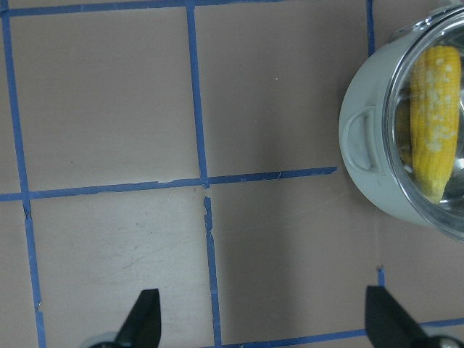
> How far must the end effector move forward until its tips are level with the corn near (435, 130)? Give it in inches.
8.9 inches in the pointing direction.
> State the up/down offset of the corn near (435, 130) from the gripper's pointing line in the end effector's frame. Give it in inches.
3.3 inches up in the wrist view.
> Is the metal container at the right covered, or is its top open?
Its top is open, with no lid on it.
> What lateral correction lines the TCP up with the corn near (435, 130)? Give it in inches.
8.5 inches to the right.
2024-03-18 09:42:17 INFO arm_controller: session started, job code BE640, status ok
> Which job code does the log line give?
The job code is BE640.
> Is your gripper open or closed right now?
Open.
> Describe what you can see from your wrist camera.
A pale tabletop is marked off into a grid with blue lines. At the right edge is a shiny metal pot or bowl with a yellow, corn-like object inside. Two dark gripper fingertips show at the bottom of the view.
